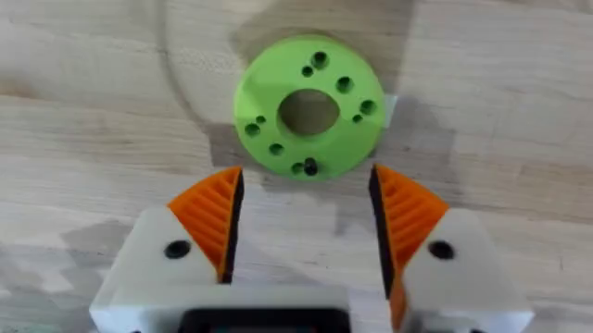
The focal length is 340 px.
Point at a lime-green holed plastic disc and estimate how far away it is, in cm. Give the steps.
Pixel: (308, 63)
Opposite edges: (244, 75), (377, 142)
Size in the image = √((377 - 244)² + (142 - 75)²) = 149 px
Actual size ≈ 8.7 cm
Distance = focal length · actual size / size in the image = 340 · 8.7 / 149 = 19.9 cm
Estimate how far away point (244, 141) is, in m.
0.21
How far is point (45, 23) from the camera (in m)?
0.20
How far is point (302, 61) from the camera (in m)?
0.18
